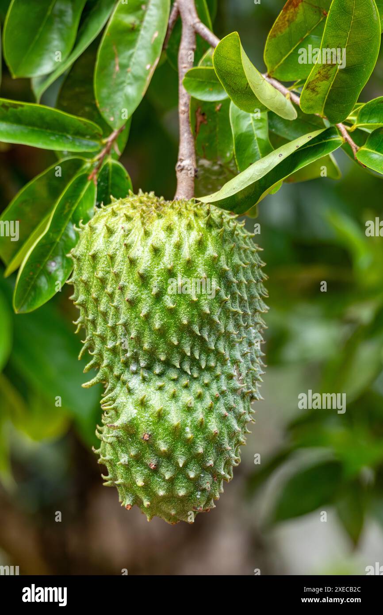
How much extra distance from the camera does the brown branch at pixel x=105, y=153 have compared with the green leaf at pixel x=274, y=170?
125 mm
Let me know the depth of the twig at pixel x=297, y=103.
530 mm
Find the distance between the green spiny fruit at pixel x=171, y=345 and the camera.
526 mm
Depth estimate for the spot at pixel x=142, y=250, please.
519 mm
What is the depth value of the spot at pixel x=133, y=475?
523 mm
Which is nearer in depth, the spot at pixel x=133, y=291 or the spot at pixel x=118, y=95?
the spot at pixel x=133, y=291
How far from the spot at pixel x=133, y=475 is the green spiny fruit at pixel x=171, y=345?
80 mm
